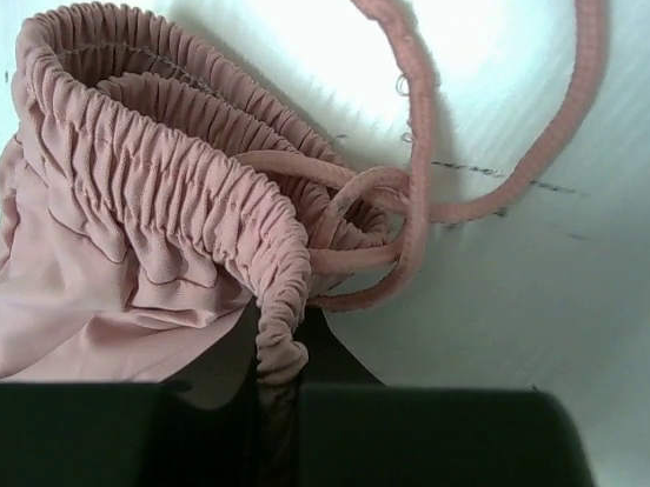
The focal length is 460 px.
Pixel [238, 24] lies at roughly 121 millimeters from the camera.
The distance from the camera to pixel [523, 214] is 110 millimeters.
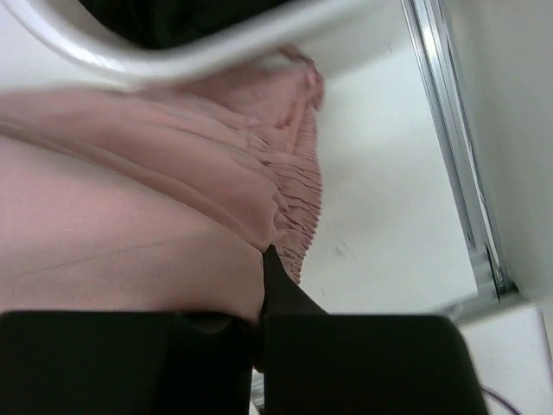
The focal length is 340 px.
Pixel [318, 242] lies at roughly 398 millimeters from the camera.
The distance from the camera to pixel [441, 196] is 387 millimeters.
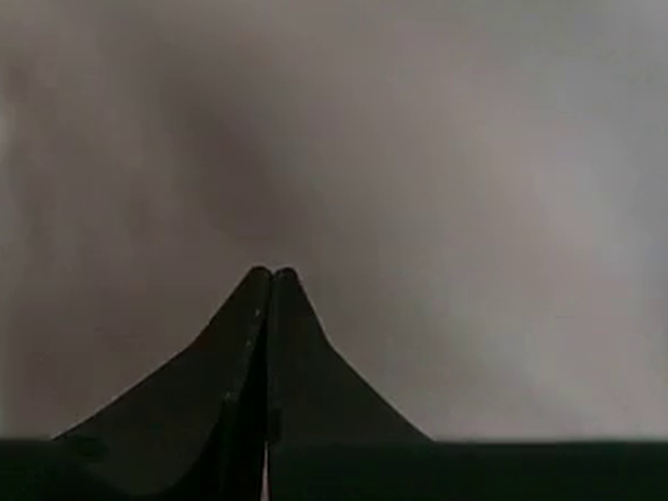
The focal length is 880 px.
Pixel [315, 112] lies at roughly 151 millimeters from the camera.
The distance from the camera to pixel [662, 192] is 146 millimeters.
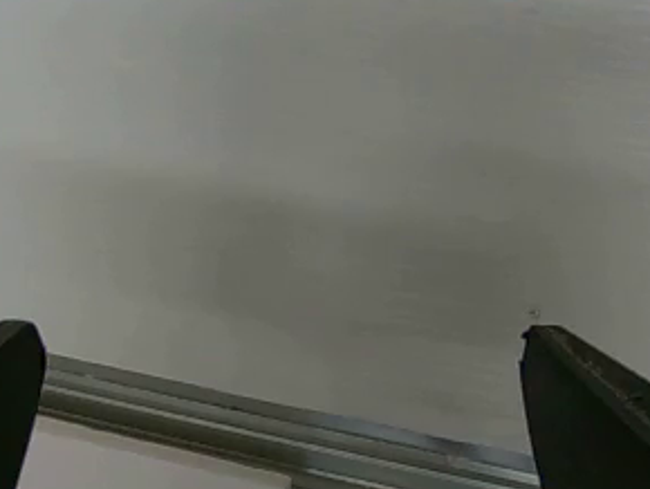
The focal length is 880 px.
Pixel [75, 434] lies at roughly 276 millimeters from the camera.
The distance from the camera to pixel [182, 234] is 236 millimeters.
